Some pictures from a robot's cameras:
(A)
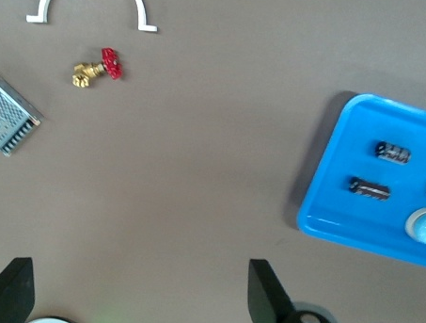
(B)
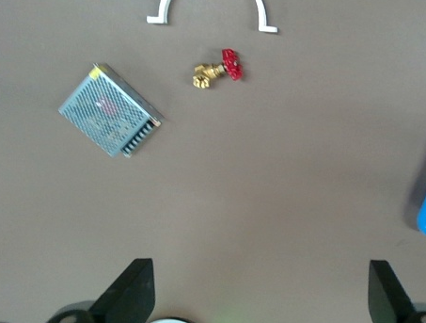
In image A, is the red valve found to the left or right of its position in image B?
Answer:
left
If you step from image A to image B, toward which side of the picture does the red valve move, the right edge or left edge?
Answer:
right edge
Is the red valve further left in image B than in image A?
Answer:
no
